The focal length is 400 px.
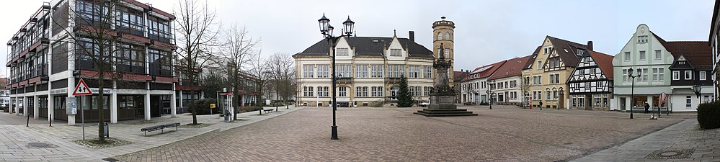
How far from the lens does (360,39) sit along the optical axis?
229 feet

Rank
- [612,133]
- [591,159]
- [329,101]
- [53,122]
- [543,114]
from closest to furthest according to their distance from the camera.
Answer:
1. [591,159]
2. [612,133]
3. [53,122]
4. [543,114]
5. [329,101]

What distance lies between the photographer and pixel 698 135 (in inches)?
517

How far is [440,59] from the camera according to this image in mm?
32312

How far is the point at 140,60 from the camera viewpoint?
84.2 ft

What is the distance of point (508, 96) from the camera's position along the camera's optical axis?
70.2 m

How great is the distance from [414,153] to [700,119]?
12493 mm

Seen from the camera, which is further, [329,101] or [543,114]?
[329,101]

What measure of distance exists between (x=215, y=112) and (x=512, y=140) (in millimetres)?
30206

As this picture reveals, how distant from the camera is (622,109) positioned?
44312 mm

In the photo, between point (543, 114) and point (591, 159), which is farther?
point (543, 114)

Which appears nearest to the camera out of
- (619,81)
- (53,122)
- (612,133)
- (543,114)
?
(612,133)

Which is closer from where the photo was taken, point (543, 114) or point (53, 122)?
point (53, 122)

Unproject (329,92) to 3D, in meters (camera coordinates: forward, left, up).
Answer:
(65.19, 4.93, -1.88)

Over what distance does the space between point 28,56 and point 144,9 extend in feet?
37.2

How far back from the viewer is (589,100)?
50.2 m

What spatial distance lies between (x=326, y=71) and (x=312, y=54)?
149 inches

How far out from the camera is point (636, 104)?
44594mm

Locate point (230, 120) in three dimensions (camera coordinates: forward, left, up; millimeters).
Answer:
(24828, 8045, -2458)

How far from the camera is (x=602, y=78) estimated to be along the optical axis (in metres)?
47.8

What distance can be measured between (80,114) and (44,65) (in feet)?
18.1

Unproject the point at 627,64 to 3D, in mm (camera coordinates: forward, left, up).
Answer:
(44812, -29930, 1855)

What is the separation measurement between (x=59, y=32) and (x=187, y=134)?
13399 mm
